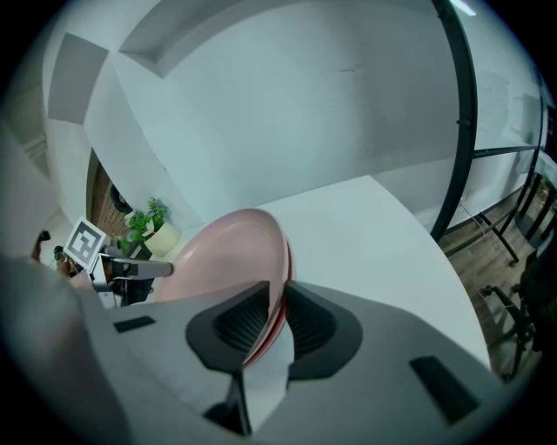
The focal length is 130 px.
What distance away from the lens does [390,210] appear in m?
0.188

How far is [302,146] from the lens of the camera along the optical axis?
1.375 ft

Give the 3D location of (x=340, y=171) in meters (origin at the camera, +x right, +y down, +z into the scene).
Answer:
(0.240, -0.183, 0.461)

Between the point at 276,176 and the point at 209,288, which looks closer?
the point at 209,288

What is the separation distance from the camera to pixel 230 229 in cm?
21.1

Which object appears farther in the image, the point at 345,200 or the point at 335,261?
the point at 345,200

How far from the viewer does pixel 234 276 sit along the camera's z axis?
0.163m

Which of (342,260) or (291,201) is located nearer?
(342,260)

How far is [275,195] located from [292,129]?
0.261 meters

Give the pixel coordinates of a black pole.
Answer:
(467, 113)

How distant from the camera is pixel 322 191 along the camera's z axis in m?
0.305

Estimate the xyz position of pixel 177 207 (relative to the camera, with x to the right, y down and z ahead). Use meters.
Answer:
(-0.340, -0.041, 0.387)

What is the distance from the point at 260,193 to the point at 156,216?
40.1cm

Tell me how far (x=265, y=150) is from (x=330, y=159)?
0.234 m

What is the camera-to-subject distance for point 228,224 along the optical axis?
217 mm

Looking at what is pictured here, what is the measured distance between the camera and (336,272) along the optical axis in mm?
156

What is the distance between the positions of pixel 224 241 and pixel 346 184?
11.45 inches

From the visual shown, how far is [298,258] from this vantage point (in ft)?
0.639

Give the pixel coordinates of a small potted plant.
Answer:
(151, 229)
